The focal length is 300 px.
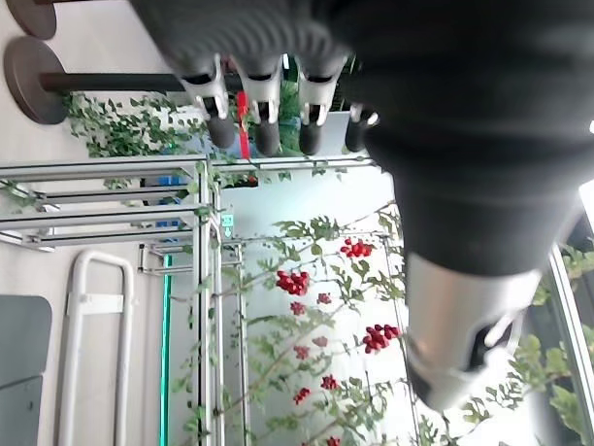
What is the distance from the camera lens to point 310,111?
154 millimetres

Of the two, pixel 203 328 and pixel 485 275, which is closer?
pixel 485 275

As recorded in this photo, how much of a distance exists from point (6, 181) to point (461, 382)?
4.176ft

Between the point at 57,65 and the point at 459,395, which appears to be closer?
the point at 459,395

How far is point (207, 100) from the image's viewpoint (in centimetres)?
13.7

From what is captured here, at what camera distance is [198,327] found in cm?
70.0

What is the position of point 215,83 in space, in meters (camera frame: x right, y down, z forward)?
(-0.033, -0.056, 0.126)

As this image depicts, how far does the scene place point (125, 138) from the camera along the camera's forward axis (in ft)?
5.065

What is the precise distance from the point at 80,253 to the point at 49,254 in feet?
0.572

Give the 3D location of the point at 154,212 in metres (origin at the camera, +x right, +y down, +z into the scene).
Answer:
(-0.388, -0.028, 0.835)

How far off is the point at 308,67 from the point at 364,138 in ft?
0.150

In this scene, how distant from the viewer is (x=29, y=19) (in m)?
1.059

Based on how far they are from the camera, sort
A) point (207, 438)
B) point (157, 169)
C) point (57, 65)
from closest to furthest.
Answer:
point (207, 438)
point (157, 169)
point (57, 65)

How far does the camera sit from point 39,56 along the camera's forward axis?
109.8 centimetres

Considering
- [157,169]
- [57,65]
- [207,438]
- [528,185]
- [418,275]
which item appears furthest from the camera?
[57,65]

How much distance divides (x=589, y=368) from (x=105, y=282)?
5.909ft

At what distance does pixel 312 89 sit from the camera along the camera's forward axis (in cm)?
13.8

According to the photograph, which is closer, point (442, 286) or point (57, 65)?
point (442, 286)

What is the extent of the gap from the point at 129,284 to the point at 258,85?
1.773m

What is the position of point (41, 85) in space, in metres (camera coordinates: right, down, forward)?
(-0.897, -0.482, 1.100)

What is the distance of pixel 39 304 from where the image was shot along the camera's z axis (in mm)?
506

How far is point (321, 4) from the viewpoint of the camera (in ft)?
0.216

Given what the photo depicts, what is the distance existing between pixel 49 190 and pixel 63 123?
33.9 cm
